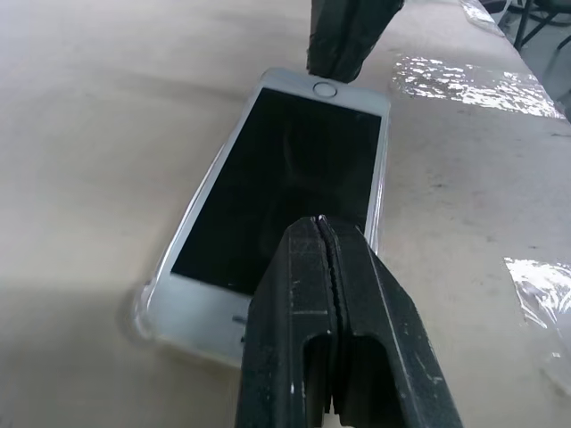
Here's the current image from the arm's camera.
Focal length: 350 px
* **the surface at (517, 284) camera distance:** 10.8 cm.
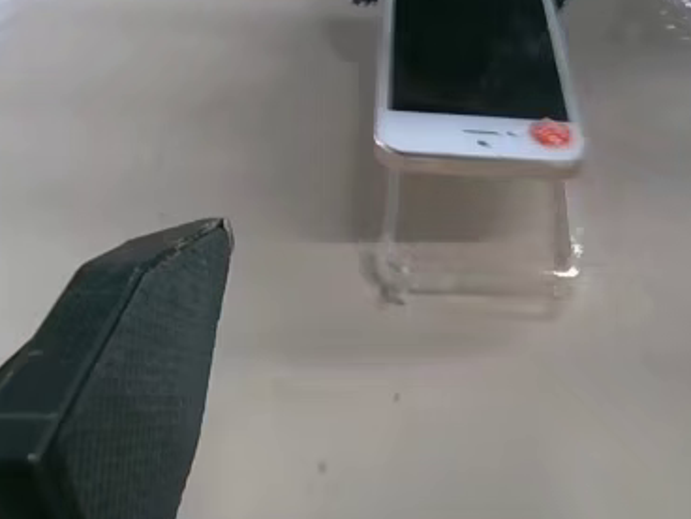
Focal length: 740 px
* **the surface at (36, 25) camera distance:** 30.6 cm.
